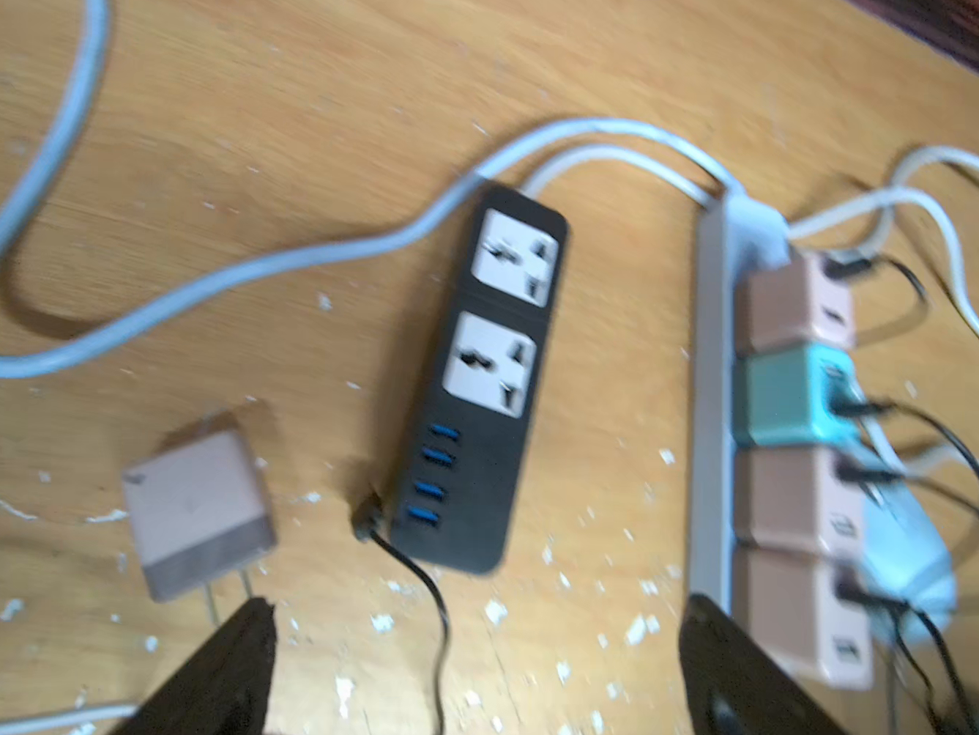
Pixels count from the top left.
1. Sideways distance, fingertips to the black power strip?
Right by 0.004 m
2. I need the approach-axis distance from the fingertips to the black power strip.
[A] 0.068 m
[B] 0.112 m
B
